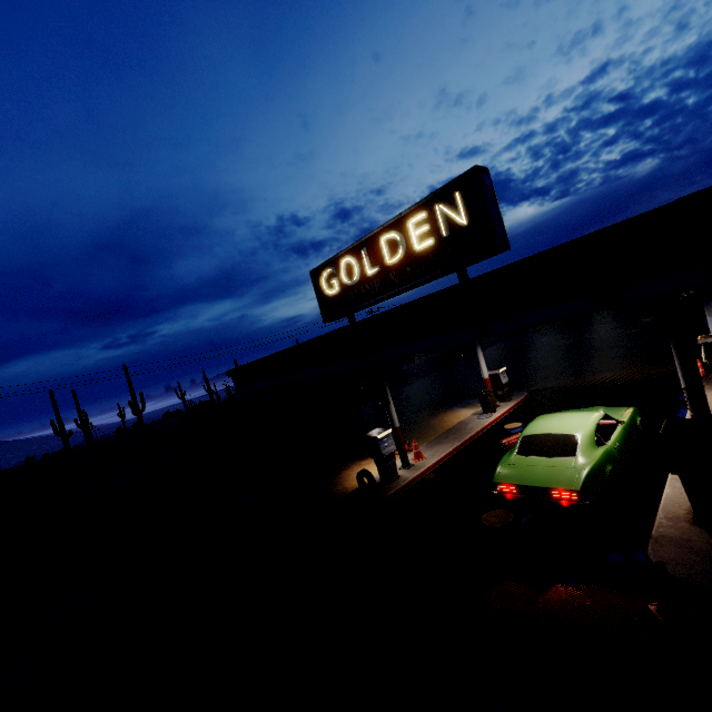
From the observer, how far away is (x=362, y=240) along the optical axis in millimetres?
8562

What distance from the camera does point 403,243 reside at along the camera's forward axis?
7.76 metres

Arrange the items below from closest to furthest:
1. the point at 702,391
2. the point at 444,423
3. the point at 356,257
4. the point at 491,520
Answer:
the point at 702,391, the point at 491,520, the point at 356,257, the point at 444,423

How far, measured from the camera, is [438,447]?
41.5 ft

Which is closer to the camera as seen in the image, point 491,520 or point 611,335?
point 491,520

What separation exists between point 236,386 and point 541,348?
82.9 feet

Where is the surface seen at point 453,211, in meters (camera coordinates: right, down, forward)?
(1.86, -2.75, 6.79)

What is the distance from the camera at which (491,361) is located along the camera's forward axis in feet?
95.1

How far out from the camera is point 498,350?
110 ft

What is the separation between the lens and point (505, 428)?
13.2 meters

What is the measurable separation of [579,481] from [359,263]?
6.47 m

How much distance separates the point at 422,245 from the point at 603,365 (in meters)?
16.2

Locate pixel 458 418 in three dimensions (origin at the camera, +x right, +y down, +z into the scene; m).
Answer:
(4.73, 2.89, 16.38)

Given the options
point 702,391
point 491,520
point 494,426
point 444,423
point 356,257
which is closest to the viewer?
point 702,391

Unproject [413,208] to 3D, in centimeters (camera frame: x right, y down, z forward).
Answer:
(119, -305, 736)

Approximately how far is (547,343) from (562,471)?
2626 cm

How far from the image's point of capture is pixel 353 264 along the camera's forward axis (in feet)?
29.5

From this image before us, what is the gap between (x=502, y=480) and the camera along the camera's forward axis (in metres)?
7.40

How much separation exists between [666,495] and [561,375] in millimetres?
13588

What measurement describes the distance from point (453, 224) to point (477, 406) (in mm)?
12607

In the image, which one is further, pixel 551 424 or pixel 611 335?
pixel 611 335

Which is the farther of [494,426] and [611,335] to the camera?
[611,335]

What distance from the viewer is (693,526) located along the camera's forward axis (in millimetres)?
5594
